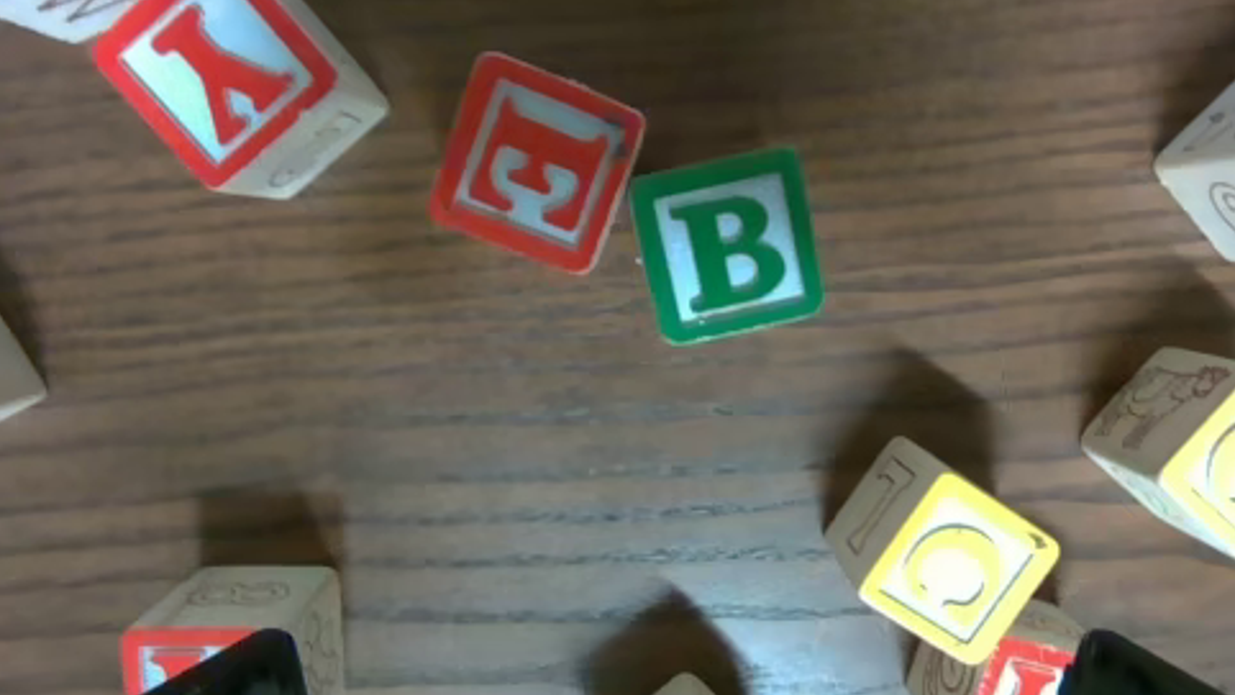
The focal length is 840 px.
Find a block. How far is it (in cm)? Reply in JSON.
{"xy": [544, 150], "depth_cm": 14.1}
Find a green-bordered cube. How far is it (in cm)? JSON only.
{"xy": [718, 214], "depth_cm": 14.4}
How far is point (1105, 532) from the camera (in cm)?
19.1
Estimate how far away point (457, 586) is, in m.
0.18
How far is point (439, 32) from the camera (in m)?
0.17
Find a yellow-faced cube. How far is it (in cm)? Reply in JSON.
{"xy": [946, 562], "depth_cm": 15.8}
